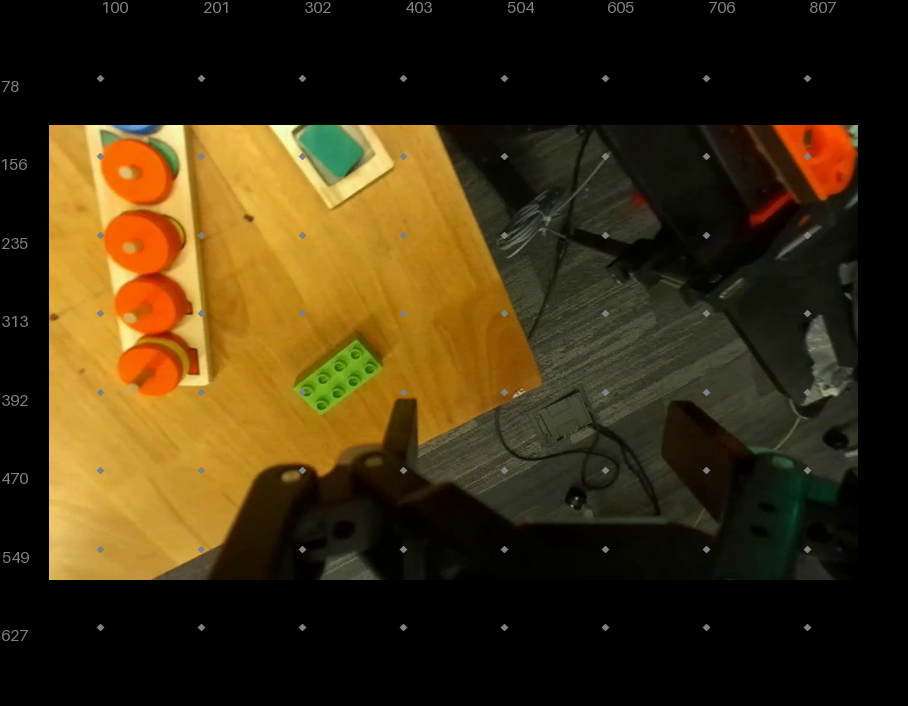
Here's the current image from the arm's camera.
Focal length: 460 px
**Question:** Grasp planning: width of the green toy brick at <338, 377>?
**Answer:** roughly 33 mm

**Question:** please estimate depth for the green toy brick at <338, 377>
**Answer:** The depth is 355 mm.

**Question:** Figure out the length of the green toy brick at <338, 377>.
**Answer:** Somewhere around 65 mm.

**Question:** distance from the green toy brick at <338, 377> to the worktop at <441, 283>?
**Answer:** I'd say 107 mm.

